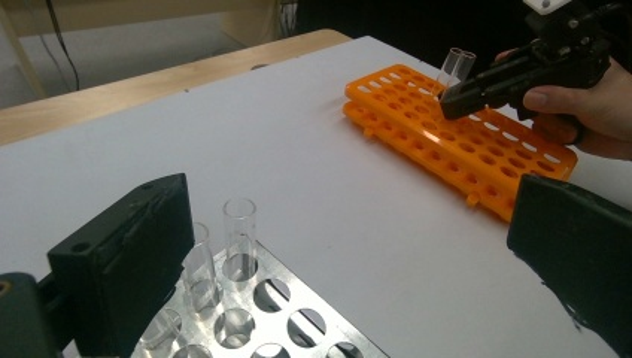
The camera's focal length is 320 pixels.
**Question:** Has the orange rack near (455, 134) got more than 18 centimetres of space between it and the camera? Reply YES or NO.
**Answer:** YES

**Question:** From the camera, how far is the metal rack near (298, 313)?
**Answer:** ~15.9 centimetres

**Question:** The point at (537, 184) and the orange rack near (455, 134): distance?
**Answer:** ~28.0 centimetres

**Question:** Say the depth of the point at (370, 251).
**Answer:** ~28.0 centimetres

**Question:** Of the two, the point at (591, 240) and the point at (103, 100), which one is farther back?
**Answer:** The point at (103, 100)

